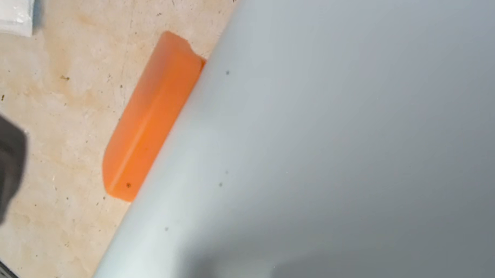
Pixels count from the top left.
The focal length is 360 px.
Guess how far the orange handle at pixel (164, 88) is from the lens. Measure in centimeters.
Somewhere near 10 cm.
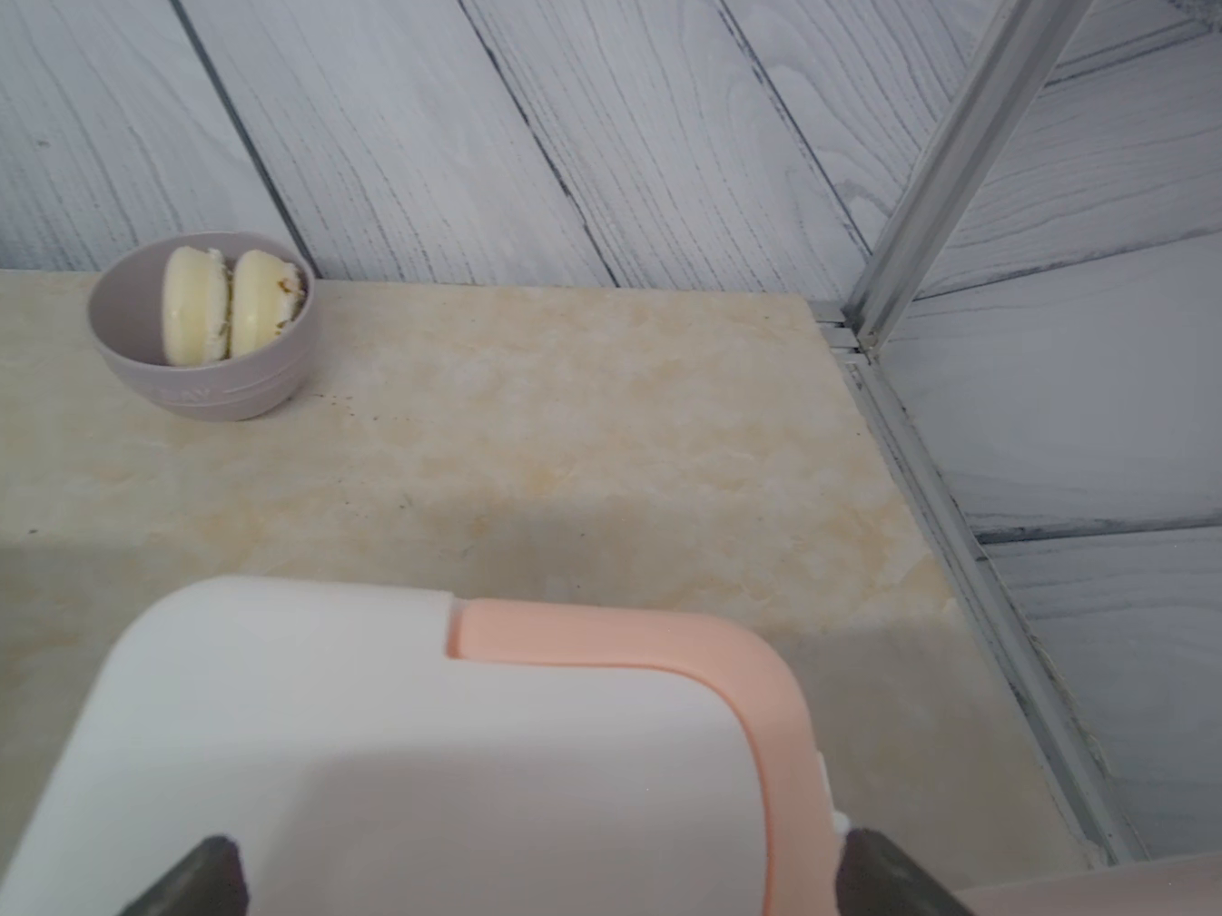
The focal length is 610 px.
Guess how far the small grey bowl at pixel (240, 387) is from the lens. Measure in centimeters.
Somewhere near 32 cm.
